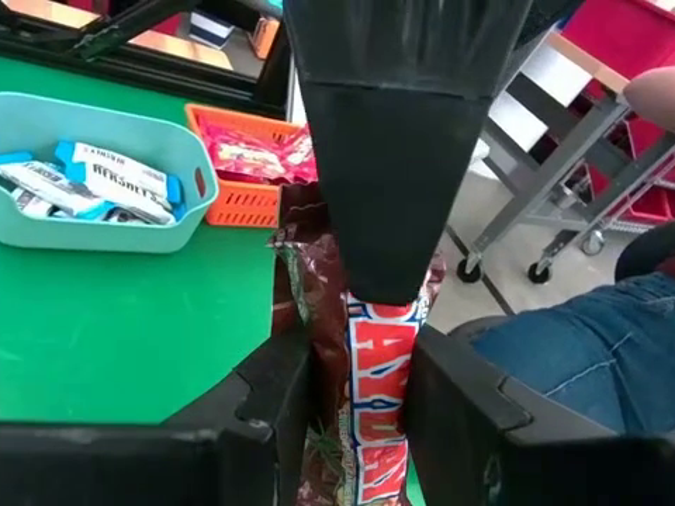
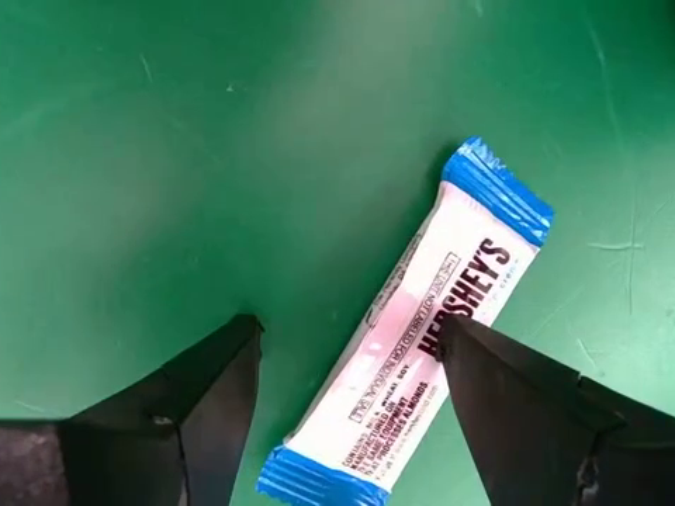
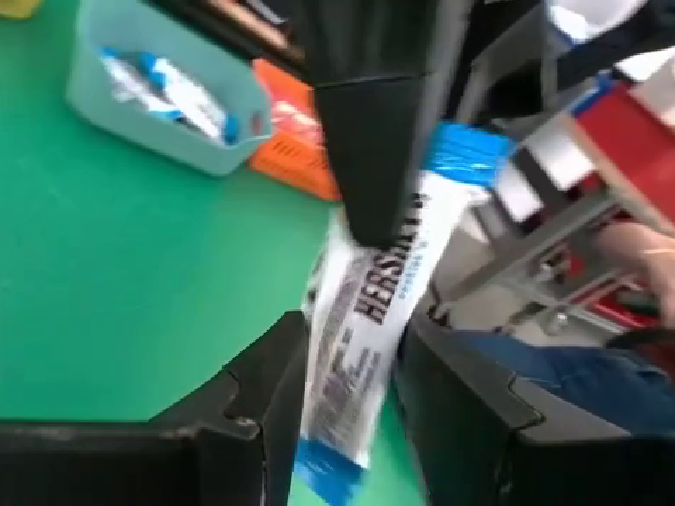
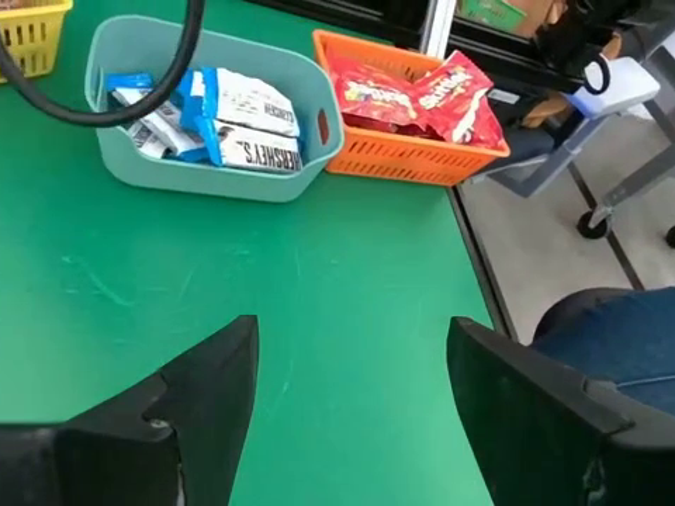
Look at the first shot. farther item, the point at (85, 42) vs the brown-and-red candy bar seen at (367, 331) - the point at (85, 42)
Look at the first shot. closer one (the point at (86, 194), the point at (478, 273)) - the point at (86, 194)
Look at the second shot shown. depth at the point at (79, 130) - 8.9 cm
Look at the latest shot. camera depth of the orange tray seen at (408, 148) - 34.3 cm
